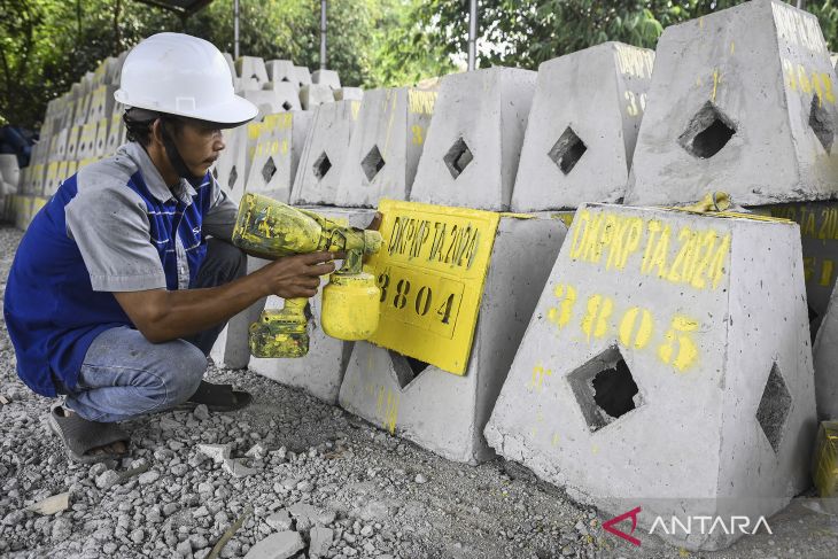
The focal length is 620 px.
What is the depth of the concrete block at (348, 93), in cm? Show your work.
Endpoints: (333, 93), (363, 93)
True span ~ 34.8 cm
Span in the image = 363 - 333 = 30 px
Depth = focal length * true span / span in the image = 620 * 34.8 / 30 = 719.2 cm
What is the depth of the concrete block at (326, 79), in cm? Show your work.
Endpoints: (311, 76), (340, 81)
True span ~ 38.7 cm
Span in the image = sqrt((340 - 311)**2 + (81 - 76)**2) = 29 px
Depth = focal length * true span / span in the image = 620 * 38.7 / 29 = 827.4 cm
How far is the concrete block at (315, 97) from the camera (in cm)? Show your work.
Endpoints: (300, 100), (333, 91)
True span ~ 38.3 cm
Span in the image = sqrt((333 - 300)**2 + (100 - 91)**2) = 34 px
Depth = focal length * true span / span in the image = 620 * 38.3 / 34 = 698.4 cm
